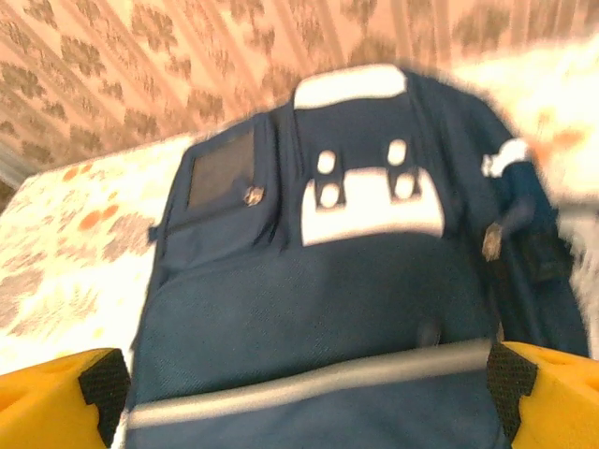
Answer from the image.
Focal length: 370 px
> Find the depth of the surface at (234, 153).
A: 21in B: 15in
B
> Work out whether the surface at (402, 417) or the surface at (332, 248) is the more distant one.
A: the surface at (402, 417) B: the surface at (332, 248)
B
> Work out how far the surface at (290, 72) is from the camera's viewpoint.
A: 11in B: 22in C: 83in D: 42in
B
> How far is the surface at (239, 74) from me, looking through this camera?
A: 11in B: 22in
B
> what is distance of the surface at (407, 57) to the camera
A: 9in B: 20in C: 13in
B
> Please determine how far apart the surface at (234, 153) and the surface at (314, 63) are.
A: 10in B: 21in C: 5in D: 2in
A
